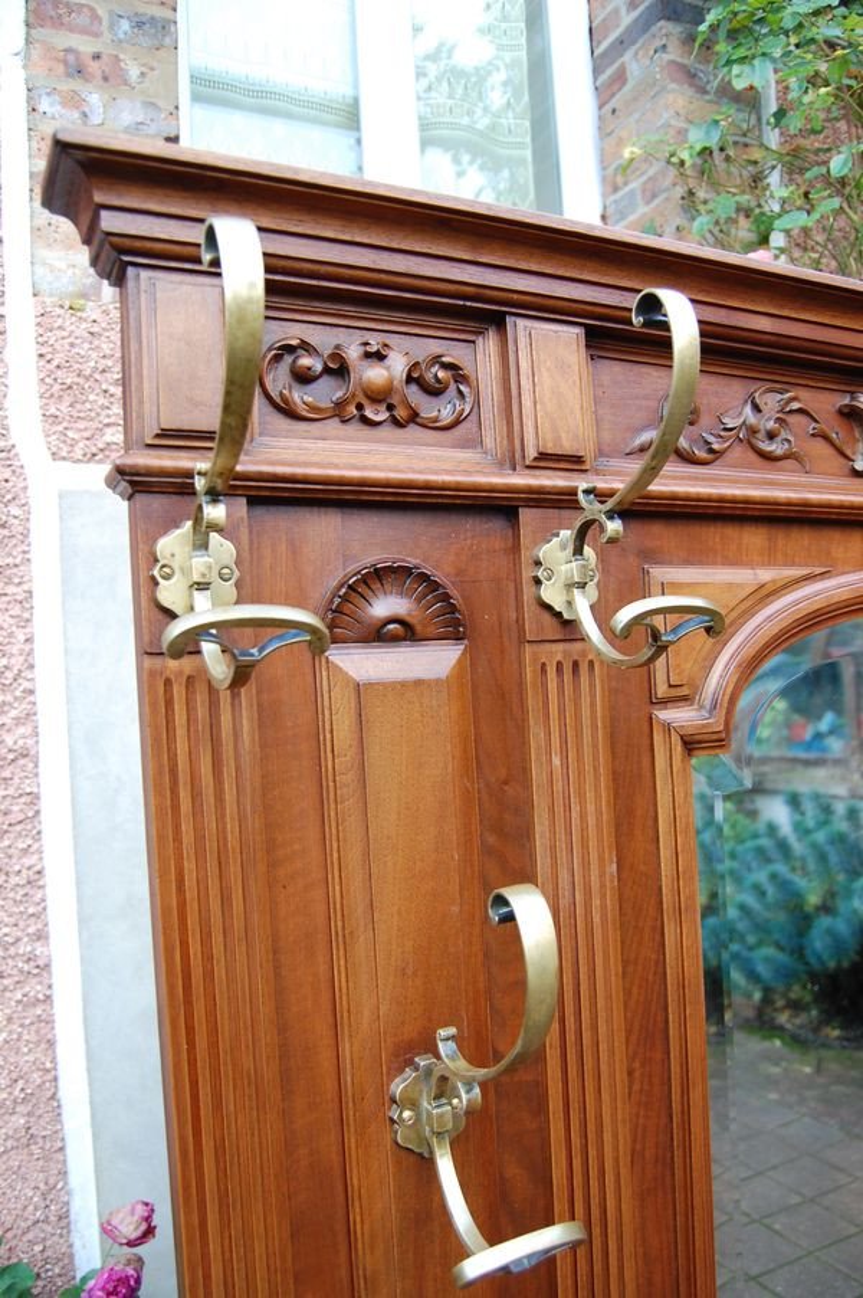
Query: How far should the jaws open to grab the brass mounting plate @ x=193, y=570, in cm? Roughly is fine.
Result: 7 cm
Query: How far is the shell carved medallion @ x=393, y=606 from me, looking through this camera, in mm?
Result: 968 mm
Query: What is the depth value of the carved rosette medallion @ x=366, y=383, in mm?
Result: 947 mm
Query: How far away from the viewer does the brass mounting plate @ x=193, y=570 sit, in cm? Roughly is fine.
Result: 86 cm
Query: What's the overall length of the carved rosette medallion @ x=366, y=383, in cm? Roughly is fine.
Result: 17 cm
